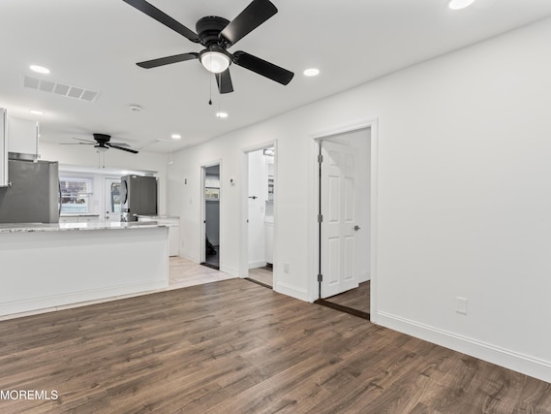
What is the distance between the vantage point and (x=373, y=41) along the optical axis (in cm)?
239

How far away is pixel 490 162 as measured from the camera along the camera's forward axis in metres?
2.35

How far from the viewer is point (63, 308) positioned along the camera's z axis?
3.42m

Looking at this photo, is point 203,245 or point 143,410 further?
point 203,245

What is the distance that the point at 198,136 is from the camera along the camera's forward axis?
18.2ft

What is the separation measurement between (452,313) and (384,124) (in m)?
1.88

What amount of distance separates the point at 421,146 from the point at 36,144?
499 cm

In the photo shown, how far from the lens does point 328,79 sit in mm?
3097

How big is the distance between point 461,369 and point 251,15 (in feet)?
9.29

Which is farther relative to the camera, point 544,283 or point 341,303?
point 341,303

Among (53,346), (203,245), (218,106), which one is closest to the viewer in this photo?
(53,346)

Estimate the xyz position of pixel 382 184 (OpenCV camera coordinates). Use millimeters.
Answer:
(1115, -232, 3037)

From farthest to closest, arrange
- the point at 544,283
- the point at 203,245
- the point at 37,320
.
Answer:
the point at 203,245 → the point at 37,320 → the point at 544,283

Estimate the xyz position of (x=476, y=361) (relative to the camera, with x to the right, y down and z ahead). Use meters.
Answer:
(1.61, 1.23, 2.35)

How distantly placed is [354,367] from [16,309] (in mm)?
3700

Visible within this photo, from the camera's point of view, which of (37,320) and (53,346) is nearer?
(53,346)

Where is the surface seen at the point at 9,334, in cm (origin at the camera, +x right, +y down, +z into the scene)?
(-252, 120, 272)

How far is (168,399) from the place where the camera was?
5.99 ft

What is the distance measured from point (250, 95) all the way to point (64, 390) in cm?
321

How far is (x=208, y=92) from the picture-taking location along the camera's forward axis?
11.3 feet

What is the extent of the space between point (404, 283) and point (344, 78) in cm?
217

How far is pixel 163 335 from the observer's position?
108 inches

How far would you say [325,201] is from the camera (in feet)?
12.5
